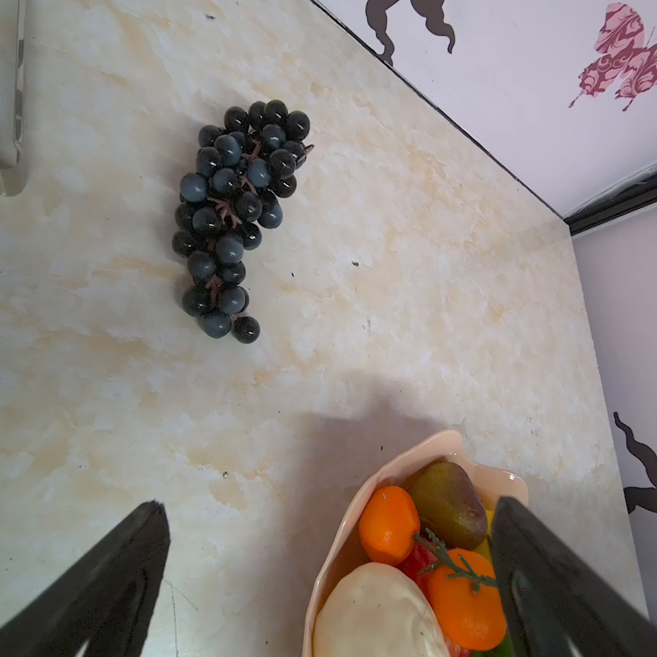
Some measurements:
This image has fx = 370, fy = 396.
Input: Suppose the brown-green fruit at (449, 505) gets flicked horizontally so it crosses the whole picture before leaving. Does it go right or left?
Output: left
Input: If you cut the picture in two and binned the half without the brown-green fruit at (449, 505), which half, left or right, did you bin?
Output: left
